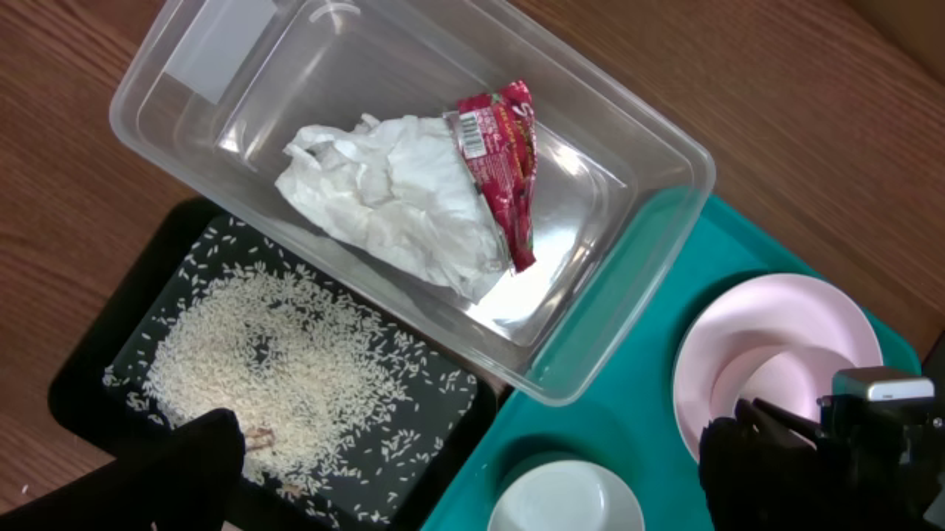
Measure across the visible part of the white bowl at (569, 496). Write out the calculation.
Real size ≈ 10.6 cm
Opposite edges: (501, 495), (634, 495)
Size in pixels = 634 - 501 = 133 px
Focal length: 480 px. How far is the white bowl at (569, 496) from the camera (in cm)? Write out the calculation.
Depth = focal length · real size / size in pixels = 480 · 10.6 / 133 = 38.3 cm
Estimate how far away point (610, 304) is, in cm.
33.4
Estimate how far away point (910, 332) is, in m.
0.426
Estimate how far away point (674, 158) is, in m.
0.307
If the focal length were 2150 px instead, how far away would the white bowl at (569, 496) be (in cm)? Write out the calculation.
Depth = focal length · real size / size in pixels = 2150 · 10.6 / 133 = 171.4 cm
